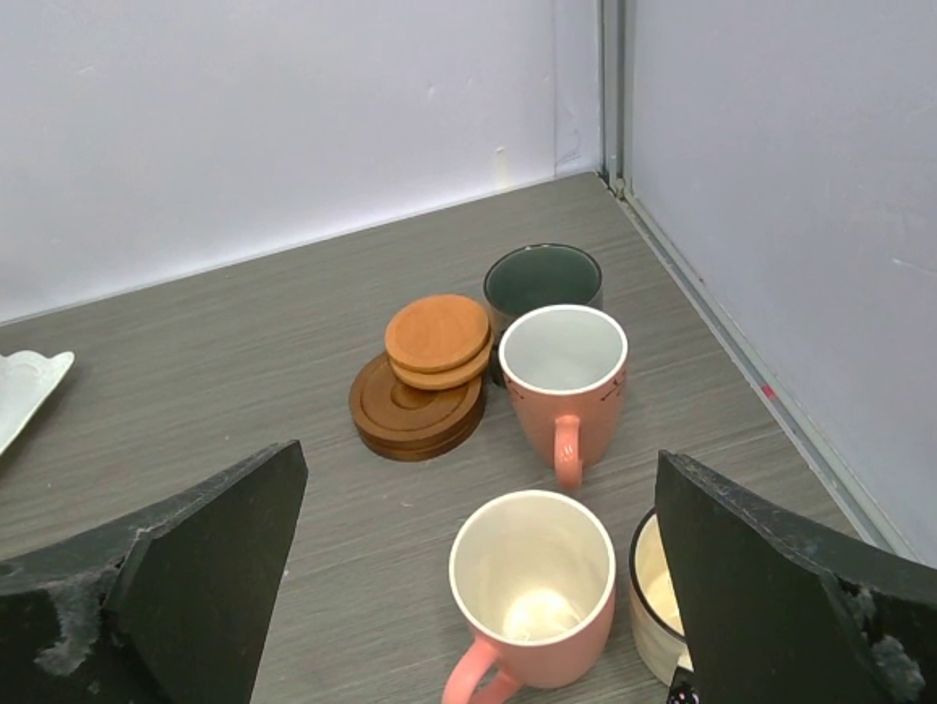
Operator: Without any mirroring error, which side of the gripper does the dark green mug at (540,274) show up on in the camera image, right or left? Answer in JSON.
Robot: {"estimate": "right"}
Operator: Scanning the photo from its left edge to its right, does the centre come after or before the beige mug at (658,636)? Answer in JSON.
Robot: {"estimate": "before"}
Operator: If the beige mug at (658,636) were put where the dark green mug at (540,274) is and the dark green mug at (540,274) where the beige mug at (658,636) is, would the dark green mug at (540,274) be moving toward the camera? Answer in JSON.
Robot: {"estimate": "yes"}
